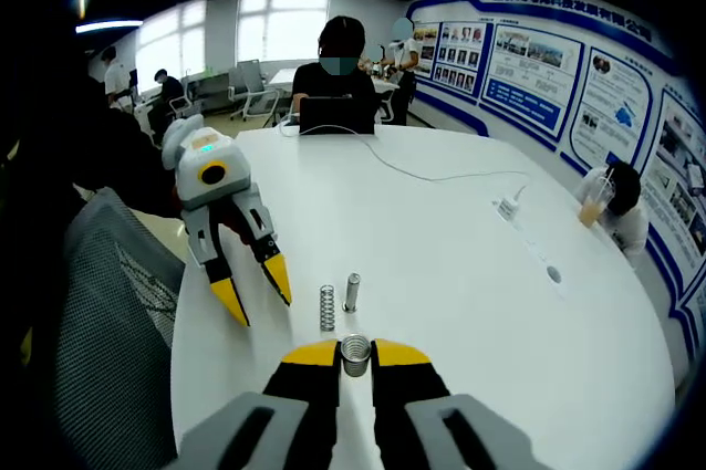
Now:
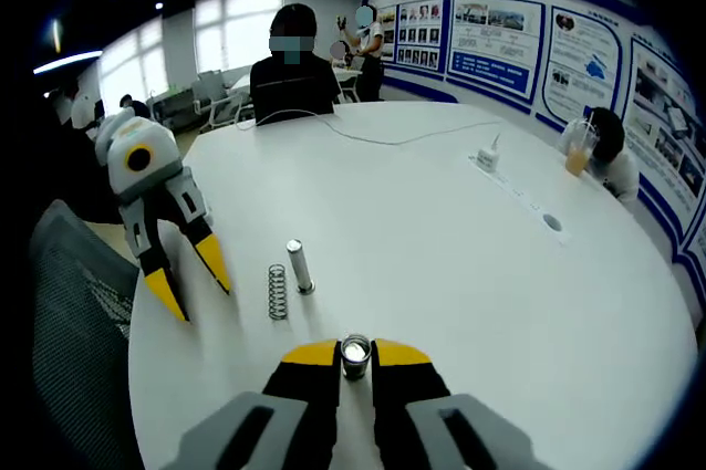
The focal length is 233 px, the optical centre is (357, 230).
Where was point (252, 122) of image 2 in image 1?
[296, 130]
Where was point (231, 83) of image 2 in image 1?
[268, 75]
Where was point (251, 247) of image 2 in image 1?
[302, 264]
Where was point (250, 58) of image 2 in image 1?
[290, 53]
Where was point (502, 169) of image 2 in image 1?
[520, 219]
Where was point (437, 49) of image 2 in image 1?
[474, 73]
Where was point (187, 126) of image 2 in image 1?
[218, 110]
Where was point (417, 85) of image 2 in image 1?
[450, 106]
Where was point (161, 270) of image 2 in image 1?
[228, 279]
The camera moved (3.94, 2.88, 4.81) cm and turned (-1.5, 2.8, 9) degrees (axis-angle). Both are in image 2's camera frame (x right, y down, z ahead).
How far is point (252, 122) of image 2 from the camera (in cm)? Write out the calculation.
Same point in image 1: (296, 130)
Lens distortion: too large to triangulate
Depth ≈ 59.8 cm
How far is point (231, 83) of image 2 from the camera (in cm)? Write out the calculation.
Same point in image 1: (268, 75)
Lens distortion: too large to triangulate
Depth ≈ 328.9 cm
